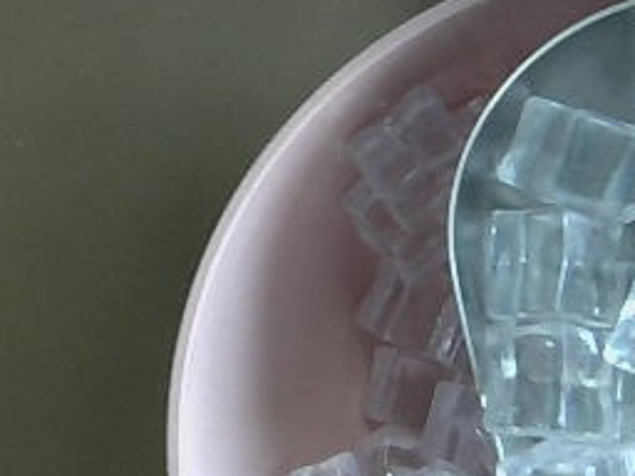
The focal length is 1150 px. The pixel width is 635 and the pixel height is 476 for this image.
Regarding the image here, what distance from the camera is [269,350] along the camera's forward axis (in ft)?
0.90

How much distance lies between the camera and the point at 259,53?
1.127ft

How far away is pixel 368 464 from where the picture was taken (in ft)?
0.96

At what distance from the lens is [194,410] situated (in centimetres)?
24.0

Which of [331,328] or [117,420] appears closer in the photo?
[331,328]

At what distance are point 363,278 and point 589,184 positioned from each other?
0.08 meters

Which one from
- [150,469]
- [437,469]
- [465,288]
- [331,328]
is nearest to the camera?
[465,288]

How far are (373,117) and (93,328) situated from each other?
0.393ft

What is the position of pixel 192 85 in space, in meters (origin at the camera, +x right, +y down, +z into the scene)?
(-0.038, -0.046, 0.344)

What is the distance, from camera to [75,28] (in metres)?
0.35

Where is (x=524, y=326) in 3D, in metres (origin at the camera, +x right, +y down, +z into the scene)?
(0.043, 0.019, 0.244)

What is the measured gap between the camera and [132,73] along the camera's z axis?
34.5 centimetres

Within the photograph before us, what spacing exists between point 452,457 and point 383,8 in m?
0.14

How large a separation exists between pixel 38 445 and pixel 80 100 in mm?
104

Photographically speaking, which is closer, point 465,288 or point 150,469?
point 465,288

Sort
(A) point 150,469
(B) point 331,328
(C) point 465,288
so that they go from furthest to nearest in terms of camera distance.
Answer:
(A) point 150,469
(B) point 331,328
(C) point 465,288

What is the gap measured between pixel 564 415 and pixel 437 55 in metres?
0.08

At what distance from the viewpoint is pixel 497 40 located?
0.26m

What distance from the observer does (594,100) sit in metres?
0.24

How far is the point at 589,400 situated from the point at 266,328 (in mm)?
75

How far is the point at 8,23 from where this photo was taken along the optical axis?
13.72 inches

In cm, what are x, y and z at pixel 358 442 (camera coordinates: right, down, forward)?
(1.1, 5.5, 30.8)

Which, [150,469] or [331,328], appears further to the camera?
[150,469]
